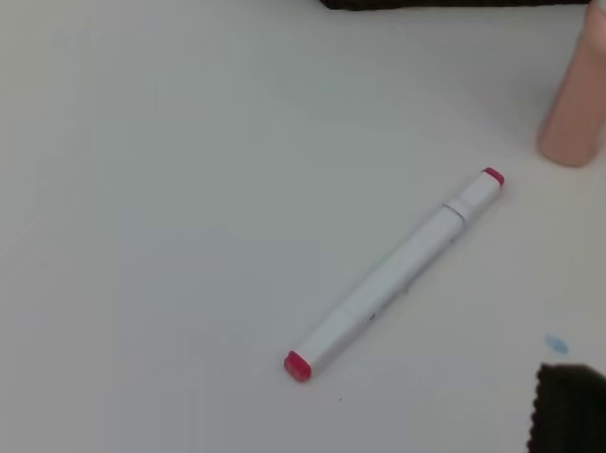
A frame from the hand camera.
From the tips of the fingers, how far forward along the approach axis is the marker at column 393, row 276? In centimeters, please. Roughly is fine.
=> Around 27 cm forward.
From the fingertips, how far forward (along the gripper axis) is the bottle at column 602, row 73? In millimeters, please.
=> That'd be 302 mm.
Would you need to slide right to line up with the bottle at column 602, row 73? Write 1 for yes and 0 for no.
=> 1
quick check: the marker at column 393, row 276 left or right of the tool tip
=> right
